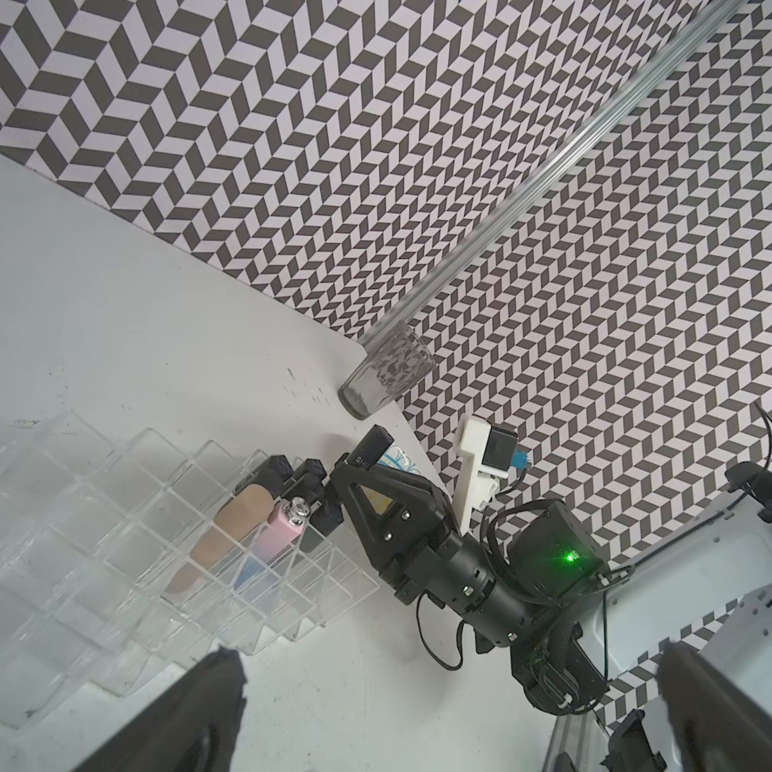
(1) Distance the end effector must still advance to come level with the organizer @ (x=19, y=532)? (Unit: mm) Answer in a sentence.
Solution: Projected onto the approach axis, the distance from the fingertips to the organizer @ (x=19, y=532) comes to 116mm.
(2) gripper has to go right for the organizer @ (x=19, y=532)?
Solution: no
